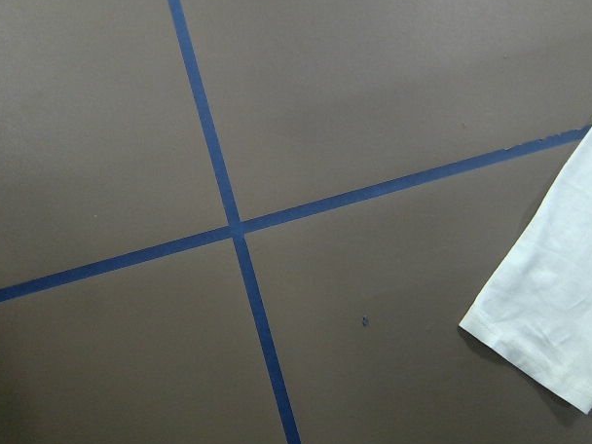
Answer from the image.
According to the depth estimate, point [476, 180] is 372 mm from the camera.
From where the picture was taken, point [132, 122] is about 374 mm away.
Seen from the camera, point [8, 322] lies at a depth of 356 mm.
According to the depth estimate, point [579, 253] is 364 mm from the camera.
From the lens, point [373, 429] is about 350 mm away.
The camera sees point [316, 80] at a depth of 380 mm.
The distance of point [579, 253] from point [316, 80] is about 258 mm.
